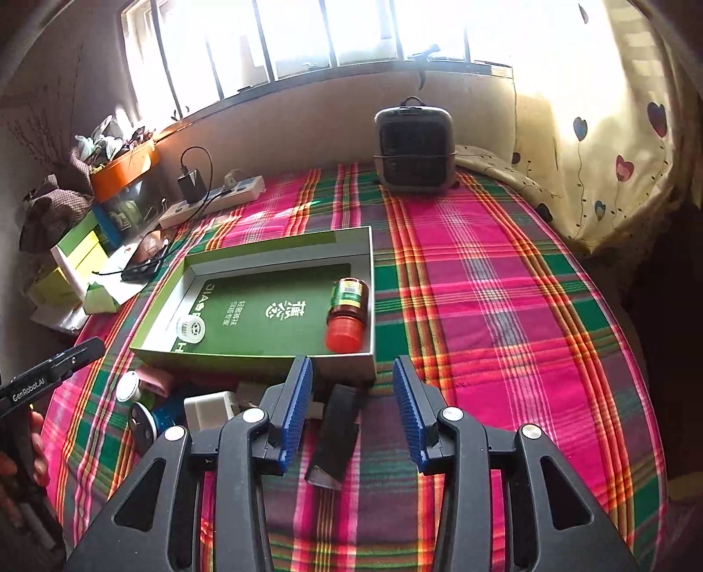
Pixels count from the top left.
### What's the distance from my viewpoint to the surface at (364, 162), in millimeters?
About 532 mm

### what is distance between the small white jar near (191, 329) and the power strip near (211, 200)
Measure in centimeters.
About 35.4 cm

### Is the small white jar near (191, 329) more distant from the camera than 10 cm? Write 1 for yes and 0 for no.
1

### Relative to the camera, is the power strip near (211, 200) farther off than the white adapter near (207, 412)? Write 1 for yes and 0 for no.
1

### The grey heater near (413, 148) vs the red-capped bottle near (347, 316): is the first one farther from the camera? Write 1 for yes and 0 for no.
1

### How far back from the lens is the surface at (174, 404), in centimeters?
About 18.3 cm

